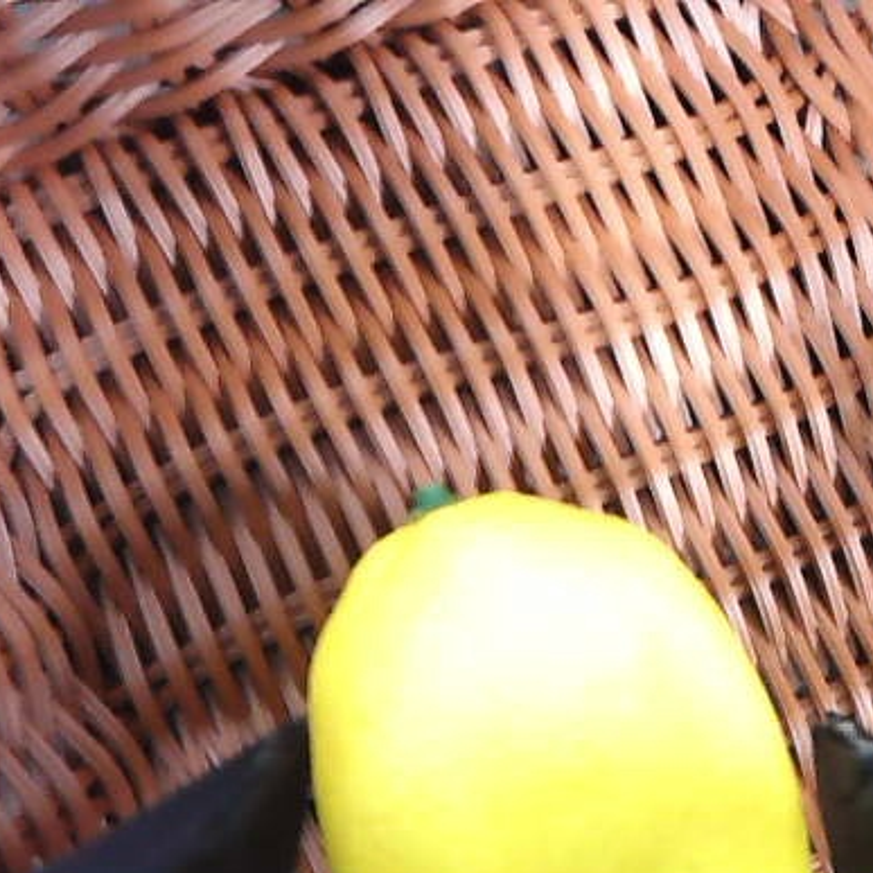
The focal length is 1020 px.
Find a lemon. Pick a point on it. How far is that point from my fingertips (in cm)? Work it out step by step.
Where the fingertips would meet: pixel (564, 750), depth ≈ 13.3 cm
Lemon: pixel (562, 790), depth ≈ 10.3 cm
Forward = object depth - fingertip depth = 10.3 - 13.3 = -3.0 cm
Right of the fingertips ≈ 0.0 cm
Down from the fingertips ≈ -0.2 cm
Distance = √(forward² + right² + down²) = √((-3.0)² + 0.0² + (-0.2)²) = 3.0 cm
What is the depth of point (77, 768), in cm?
14.3
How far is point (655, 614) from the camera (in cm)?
10.8
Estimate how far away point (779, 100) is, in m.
0.164
